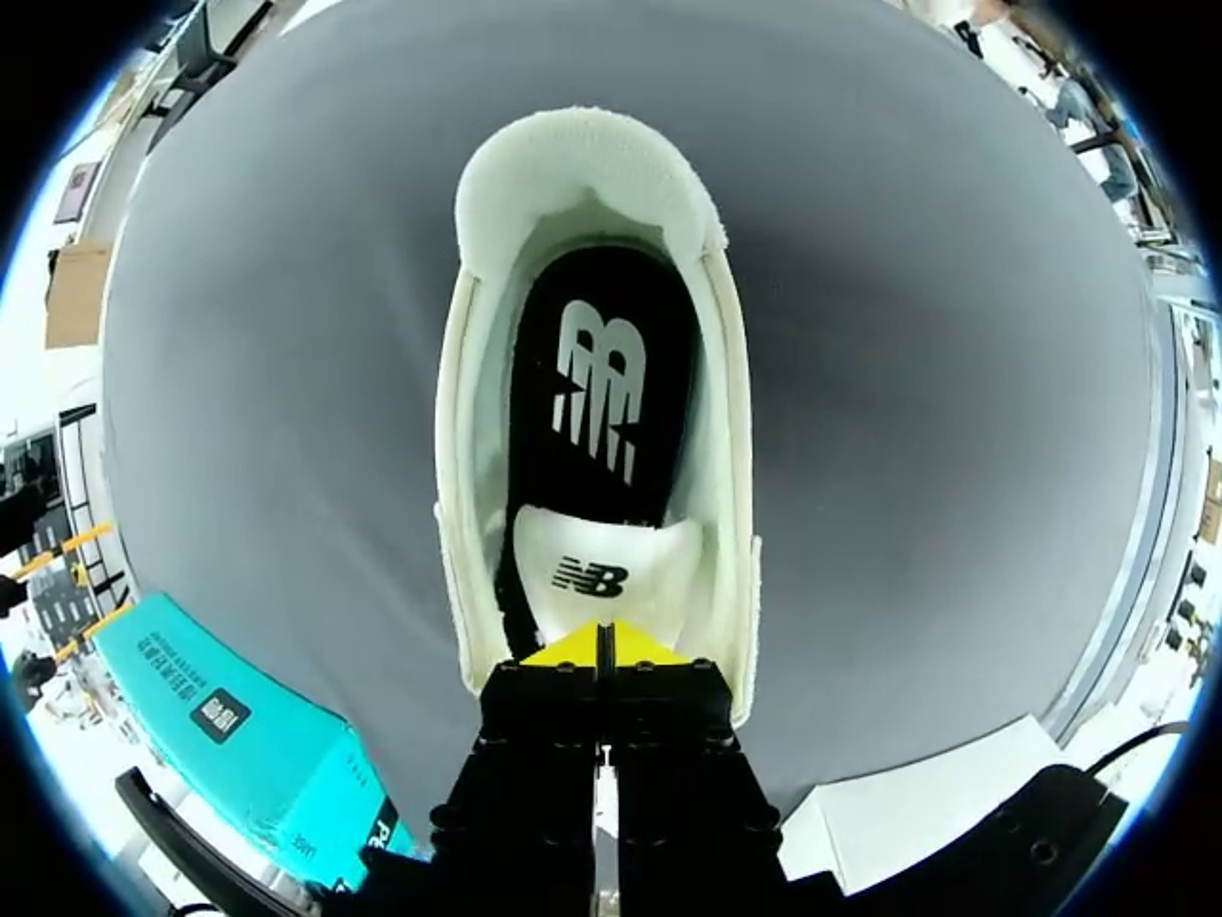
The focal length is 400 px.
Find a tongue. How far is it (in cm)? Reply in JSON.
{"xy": [587, 572], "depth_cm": 10.5}
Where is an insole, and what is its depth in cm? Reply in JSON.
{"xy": [608, 333], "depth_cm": 12.6}
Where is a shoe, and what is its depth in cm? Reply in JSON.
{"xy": [592, 440], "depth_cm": 13.4}
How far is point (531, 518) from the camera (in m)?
0.112
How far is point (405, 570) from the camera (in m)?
0.199
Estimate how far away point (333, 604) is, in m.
0.211
